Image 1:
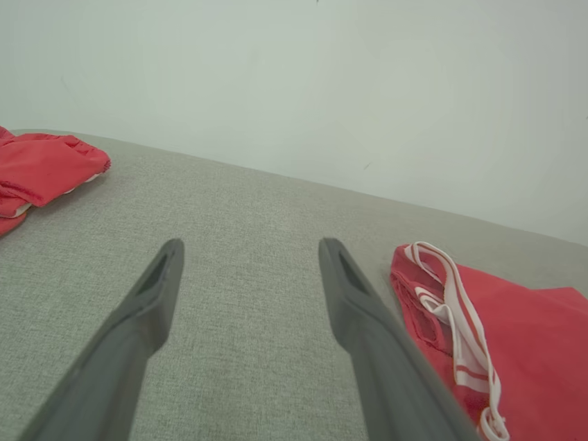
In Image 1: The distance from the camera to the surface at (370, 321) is 78 mm.
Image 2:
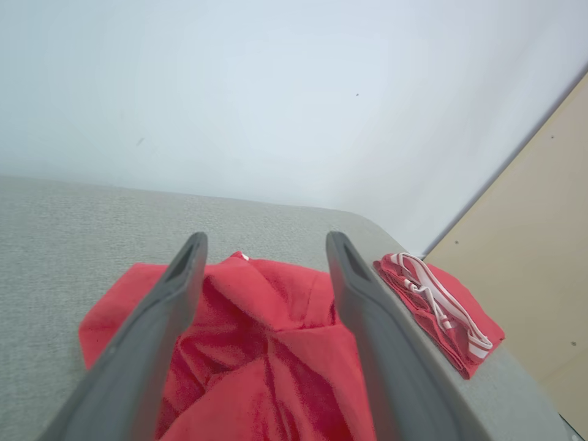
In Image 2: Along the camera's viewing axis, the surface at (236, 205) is 432 mm out.
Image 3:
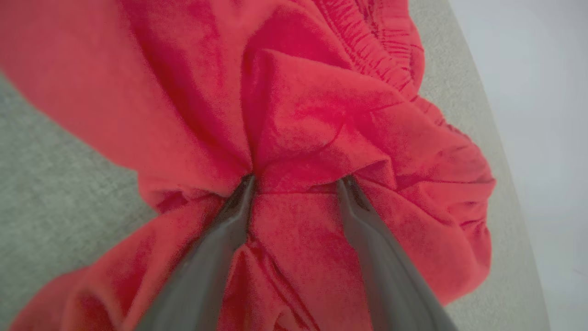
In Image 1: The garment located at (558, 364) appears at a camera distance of 252 mm.
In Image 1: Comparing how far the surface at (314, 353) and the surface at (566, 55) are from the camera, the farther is the surface at (566, 55).
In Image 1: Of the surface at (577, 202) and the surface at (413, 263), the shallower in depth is the surface at (413, 263).
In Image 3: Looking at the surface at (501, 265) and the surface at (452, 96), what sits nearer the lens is the surface at (452, 96).
